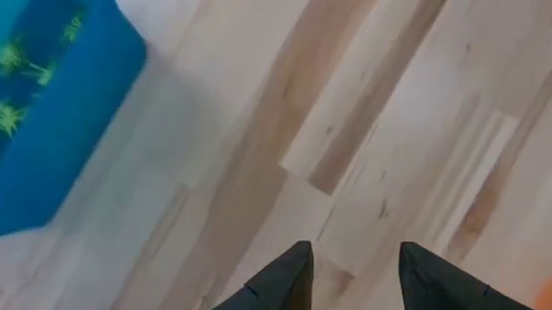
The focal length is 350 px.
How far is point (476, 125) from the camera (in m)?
0.252
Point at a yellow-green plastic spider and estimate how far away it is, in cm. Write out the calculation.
Pixel: (7, 118)
Edge pixels: (1, 133), (12, 106)
Size in the image = √((12 − 1)² + (133 − 106)²) = 29 px
True size ≈ 2.2 cm
Distance from the camera = focal length × true size / size in the image = 350 × 2.2 / 29 = 26.6 cm
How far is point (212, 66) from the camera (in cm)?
26.4
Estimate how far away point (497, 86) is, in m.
0.252
